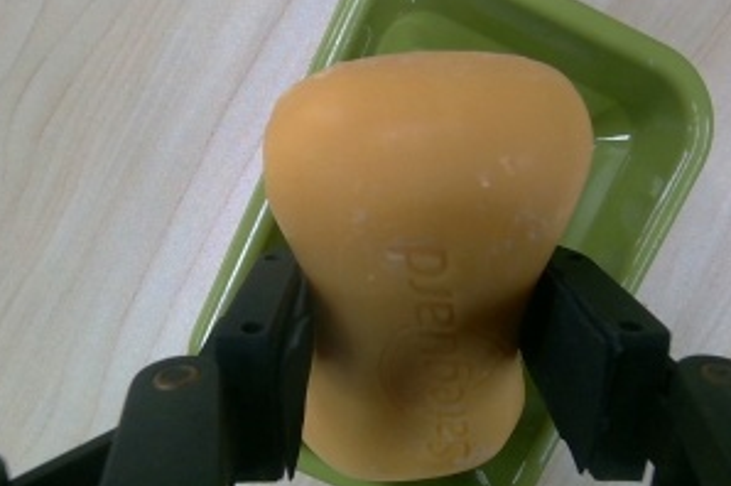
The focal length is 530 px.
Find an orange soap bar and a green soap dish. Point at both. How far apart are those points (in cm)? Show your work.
Orange soap bar: at (428, 146), depth ≈ 7.1 cm
Green soap dish: at (423, 1), depth ≈ 13.8 cm
Difference in the image plane ≈ 5.2 cm
Depth difference = 13.8 − 7.1 = 6.7 cm
Total distance = √(difference in the image plane² + depth difference²) = √(5.2² + 6.7²) = 8.5 cm
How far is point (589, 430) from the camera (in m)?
0.075
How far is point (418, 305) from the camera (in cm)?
8.0
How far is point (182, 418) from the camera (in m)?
0.062
